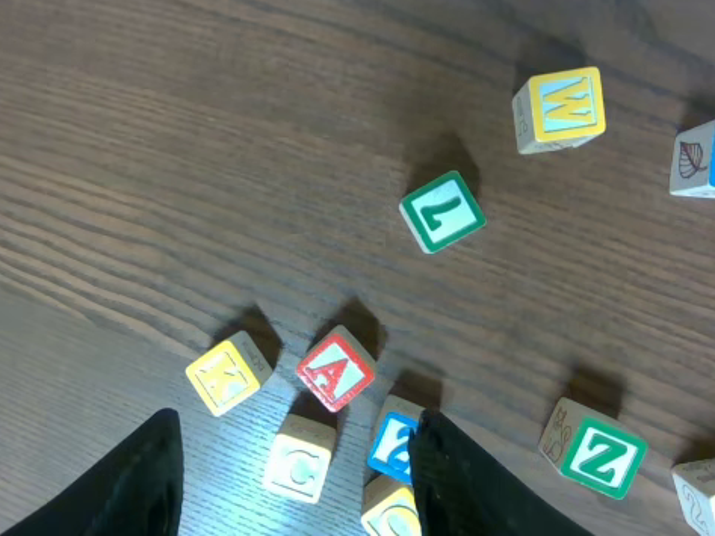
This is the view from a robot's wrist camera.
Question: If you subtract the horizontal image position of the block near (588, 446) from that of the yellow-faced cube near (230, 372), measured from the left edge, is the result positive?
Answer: No

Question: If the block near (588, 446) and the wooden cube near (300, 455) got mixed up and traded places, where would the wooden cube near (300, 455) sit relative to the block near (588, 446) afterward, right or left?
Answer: Right

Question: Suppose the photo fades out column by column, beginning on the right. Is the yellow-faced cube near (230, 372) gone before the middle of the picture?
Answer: No

